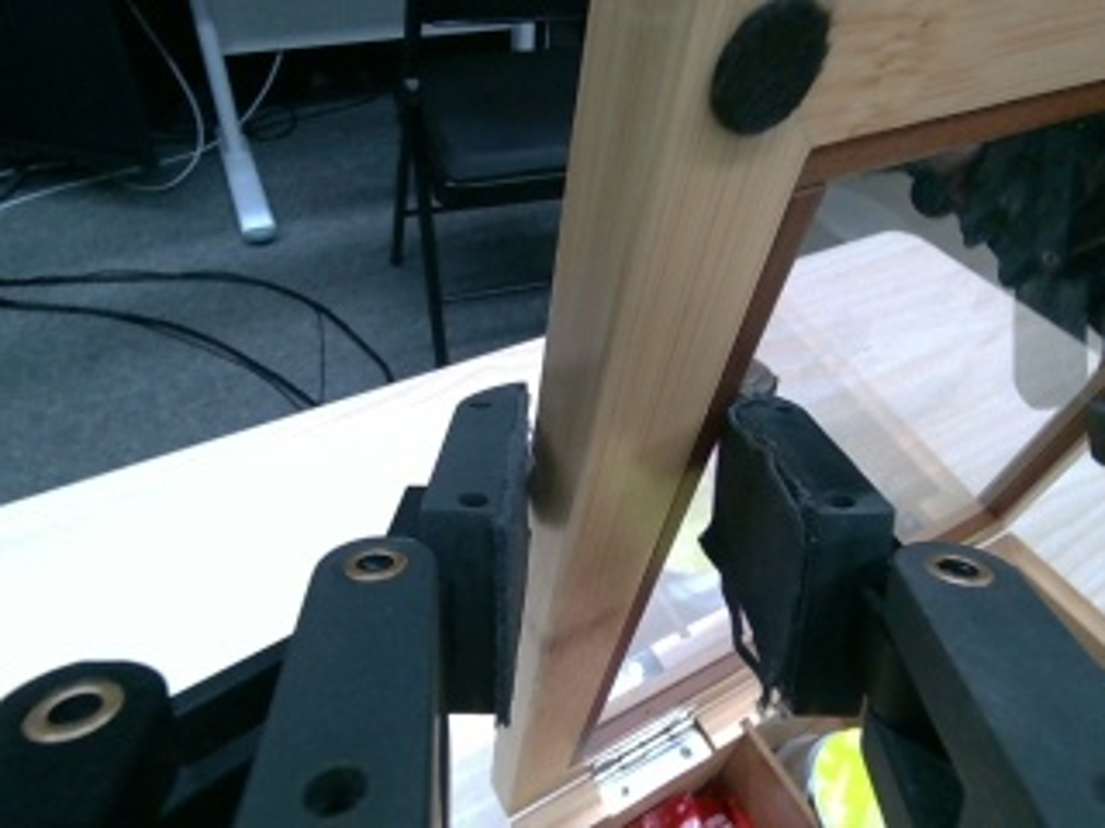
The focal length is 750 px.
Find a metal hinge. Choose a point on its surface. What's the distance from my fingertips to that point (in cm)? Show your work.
Where the fingertips would meet: pixel (626, 463), depth ≈ 11.4 cm
Metal hinge: pixel (668, 750), depth ≈ 23.3 cm
Forward = object depth - fingertip depth = 23.3 - 11.4 = 11.9 cm
Right of the fingertips ≈ 2.3 cm
Down from the fingertips ≈ 9.7 cm
Straight-line distance = sqrt(forward^2 + right^2 + down^2) = sqrt(11.9^2 + 2.3^2 + 9.7^2) = 15.5 cm
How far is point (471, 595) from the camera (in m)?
0.078
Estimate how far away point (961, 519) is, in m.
0.291
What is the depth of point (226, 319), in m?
1.420
